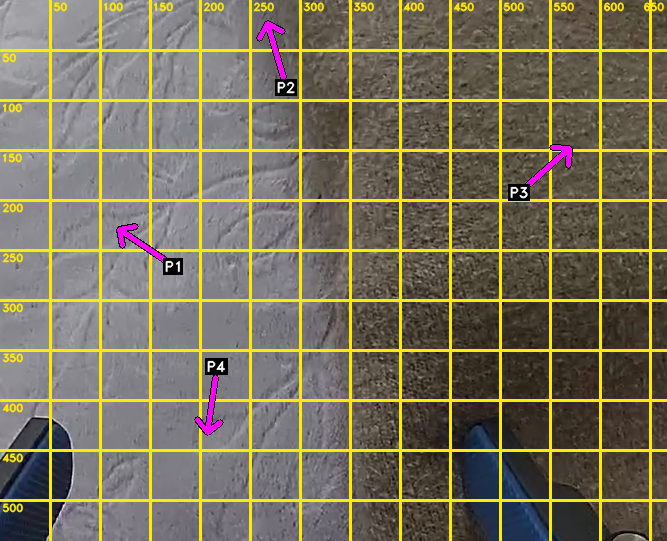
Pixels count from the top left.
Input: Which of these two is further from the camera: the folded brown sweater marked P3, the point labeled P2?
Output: the point labeled P2
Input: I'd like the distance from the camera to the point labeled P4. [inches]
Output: approximately 6.0 in
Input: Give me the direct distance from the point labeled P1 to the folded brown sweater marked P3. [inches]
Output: approximately 4.8 in
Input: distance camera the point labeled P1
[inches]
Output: approximately 6.4 in
